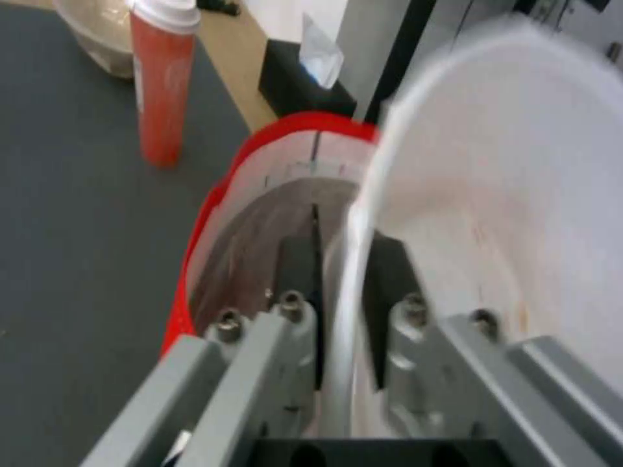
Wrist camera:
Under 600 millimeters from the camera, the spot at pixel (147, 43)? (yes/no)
Yes
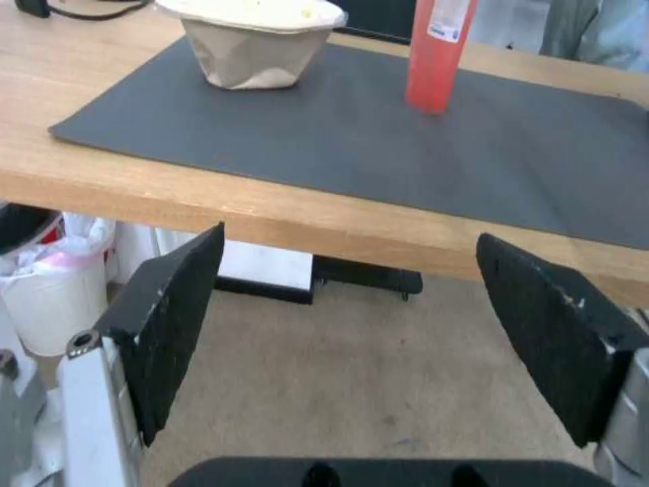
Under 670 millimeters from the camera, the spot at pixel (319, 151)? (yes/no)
Yes
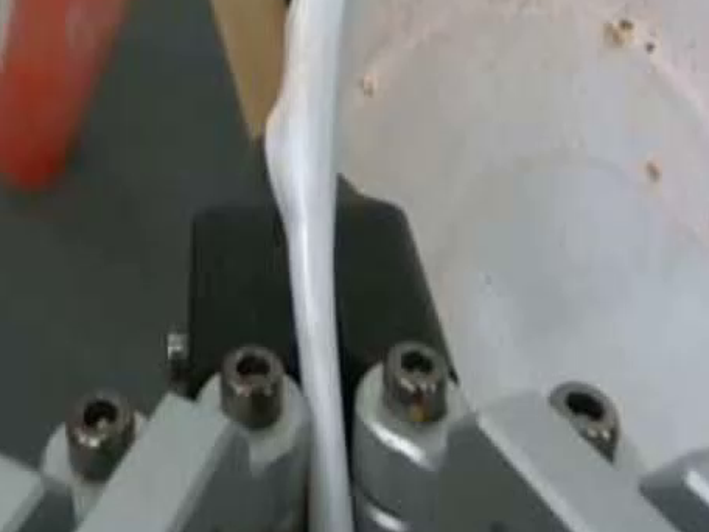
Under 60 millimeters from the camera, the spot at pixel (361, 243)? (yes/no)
No
